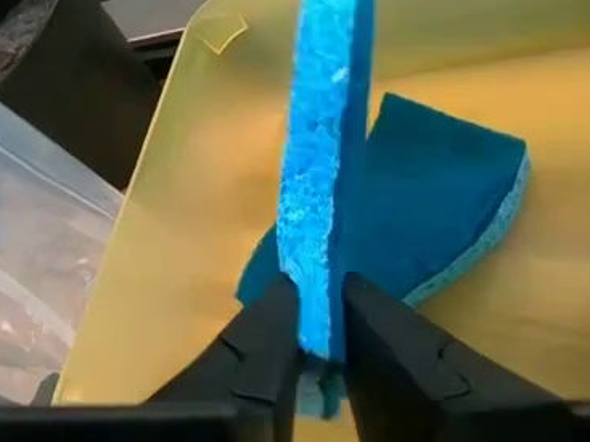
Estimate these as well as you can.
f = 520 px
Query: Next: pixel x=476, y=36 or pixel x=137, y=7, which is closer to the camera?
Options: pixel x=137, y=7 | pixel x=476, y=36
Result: pixel x=476, y=36
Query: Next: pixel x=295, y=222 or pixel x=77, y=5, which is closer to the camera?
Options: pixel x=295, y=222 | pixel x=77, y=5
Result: pixel x=295, y=222
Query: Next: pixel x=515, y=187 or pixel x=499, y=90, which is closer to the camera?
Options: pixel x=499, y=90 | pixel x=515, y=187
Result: pixel x=515, y=187
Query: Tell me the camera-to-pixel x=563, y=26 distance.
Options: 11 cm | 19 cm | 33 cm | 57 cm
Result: 19 cm
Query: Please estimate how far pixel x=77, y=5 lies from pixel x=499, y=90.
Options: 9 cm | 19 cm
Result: 19 cm
